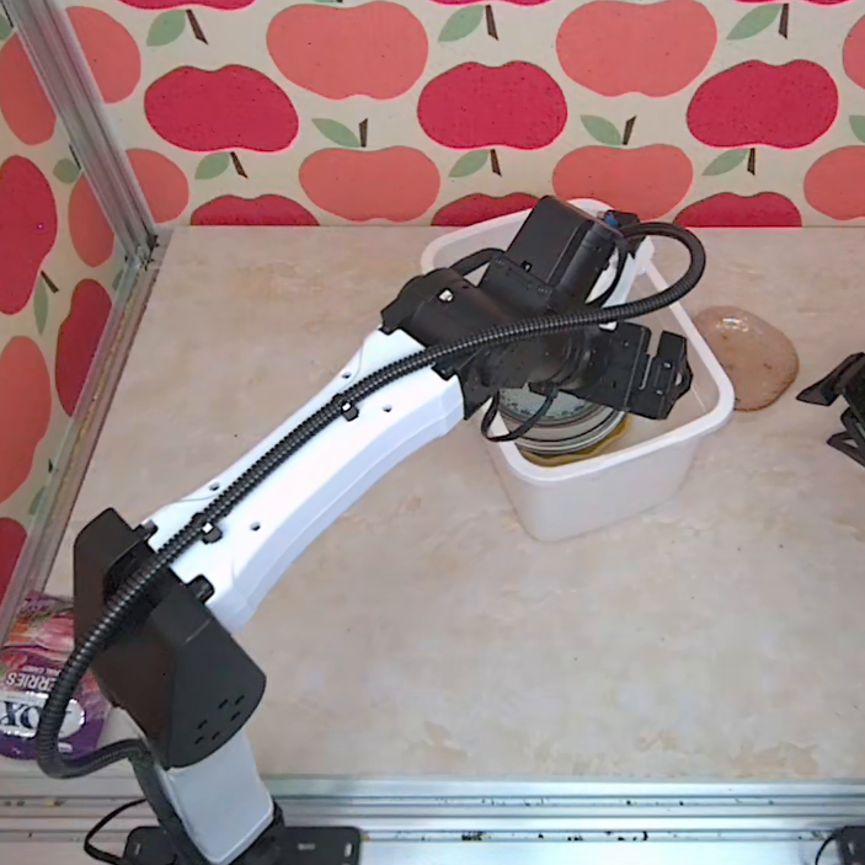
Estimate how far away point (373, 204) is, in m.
1.240
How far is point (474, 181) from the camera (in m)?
1.203
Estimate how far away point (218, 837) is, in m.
0.615
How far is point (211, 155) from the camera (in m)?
1.170
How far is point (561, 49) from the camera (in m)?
1.067
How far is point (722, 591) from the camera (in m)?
0.920
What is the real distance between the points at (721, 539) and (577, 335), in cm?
42.2
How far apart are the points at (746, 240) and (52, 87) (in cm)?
88.9
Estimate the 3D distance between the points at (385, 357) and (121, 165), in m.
0.823
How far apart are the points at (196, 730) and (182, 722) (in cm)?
1.9
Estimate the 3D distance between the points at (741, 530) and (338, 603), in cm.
42.7
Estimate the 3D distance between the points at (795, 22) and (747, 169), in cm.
21.4
